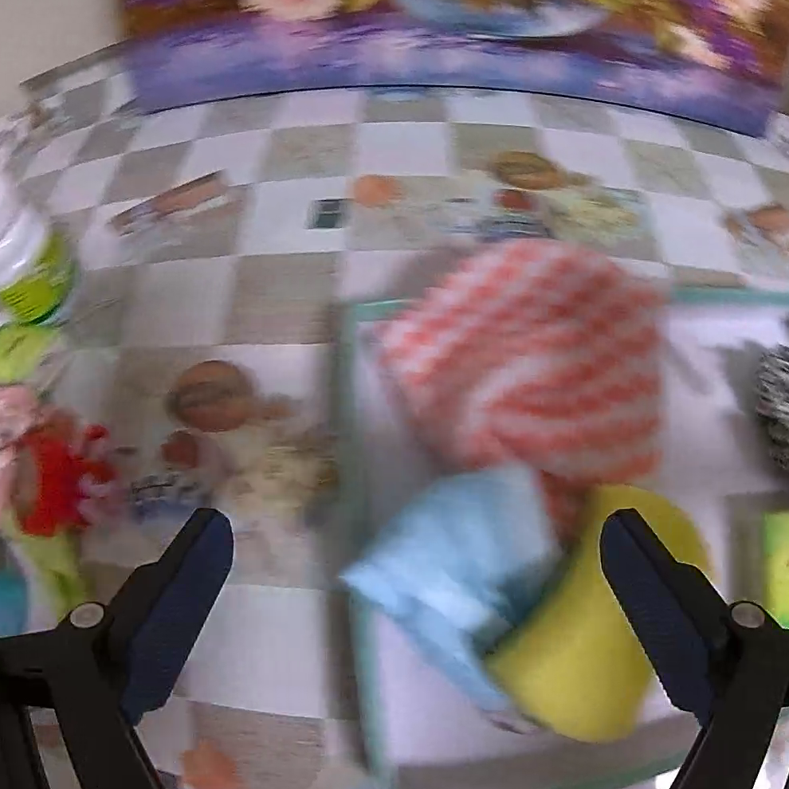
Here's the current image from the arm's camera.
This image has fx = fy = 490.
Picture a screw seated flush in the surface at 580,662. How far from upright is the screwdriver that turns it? 7°
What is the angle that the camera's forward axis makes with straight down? 22°
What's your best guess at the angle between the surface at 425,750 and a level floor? 0°
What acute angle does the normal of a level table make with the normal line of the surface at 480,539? 27°
